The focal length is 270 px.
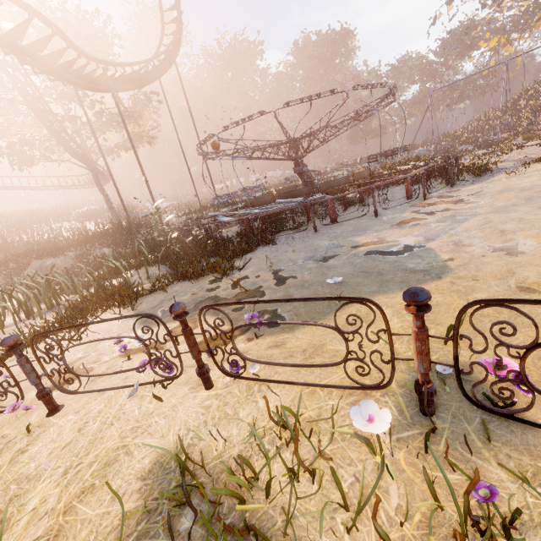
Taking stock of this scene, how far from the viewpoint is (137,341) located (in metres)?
3.67

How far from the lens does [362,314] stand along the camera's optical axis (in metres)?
3.48

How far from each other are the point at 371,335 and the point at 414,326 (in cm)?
134

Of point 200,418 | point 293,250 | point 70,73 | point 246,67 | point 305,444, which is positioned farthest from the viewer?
point 246,67

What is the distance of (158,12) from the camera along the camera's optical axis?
57062 mm

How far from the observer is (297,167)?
46.6 feet

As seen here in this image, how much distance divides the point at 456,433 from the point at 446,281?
97.4 inches

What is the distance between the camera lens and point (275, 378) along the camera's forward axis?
2.72 meters

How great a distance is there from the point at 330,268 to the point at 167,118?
226ft

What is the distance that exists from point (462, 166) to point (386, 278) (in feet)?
38.4

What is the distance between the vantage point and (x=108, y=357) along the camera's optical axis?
4.20 metres

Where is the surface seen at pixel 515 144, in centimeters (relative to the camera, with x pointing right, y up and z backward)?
(1678, 861, -1855)

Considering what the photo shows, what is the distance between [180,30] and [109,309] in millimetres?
24667

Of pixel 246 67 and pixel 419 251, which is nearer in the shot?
pixel 419 251

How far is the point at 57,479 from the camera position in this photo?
2352mm

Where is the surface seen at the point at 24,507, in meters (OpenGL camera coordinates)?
(-2.01, -1.94, -2.21)

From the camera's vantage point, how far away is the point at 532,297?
297 centimetres

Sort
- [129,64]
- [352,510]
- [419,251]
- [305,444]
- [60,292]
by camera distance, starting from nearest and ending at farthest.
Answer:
1. [352,510]
2. [305,444]
3. [419,251]
4. [60,292]
5. [129,64]

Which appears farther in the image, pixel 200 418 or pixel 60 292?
pixel 60 292

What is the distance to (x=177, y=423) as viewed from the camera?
249 centimetres

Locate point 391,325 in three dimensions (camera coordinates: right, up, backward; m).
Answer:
(1.39, -0.64, -3.11)

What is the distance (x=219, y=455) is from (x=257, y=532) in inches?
28.6

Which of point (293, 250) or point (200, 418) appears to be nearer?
point (200, 418)
